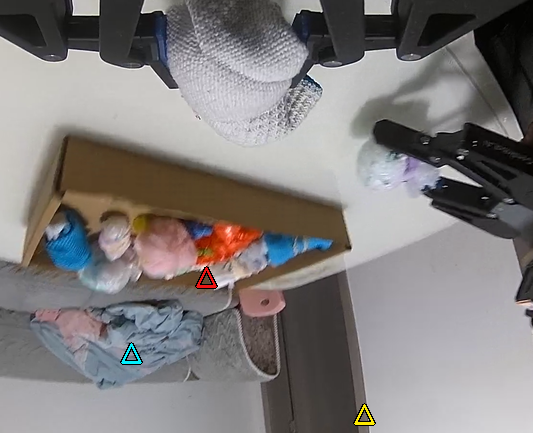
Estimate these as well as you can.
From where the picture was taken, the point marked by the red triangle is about 521 mm away.
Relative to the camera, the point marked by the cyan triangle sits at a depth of 1406 mm.
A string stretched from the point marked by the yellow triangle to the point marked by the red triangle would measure 1427 mm.
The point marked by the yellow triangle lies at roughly 1497 mm from the camera.
